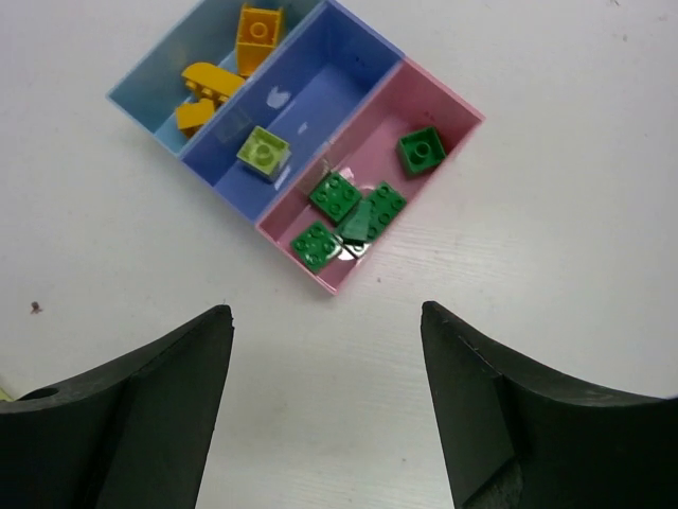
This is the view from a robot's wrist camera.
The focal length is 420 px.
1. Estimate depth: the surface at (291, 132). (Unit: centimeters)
37.0 cm
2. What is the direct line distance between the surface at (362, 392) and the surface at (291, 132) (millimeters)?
233 mm
